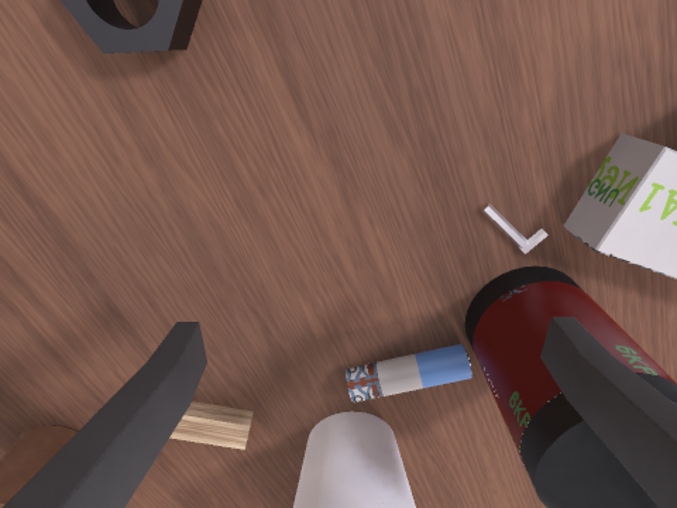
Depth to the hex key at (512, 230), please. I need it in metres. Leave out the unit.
0.193
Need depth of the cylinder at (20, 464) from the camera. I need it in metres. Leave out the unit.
0.228
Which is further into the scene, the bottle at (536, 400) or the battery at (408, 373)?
battery
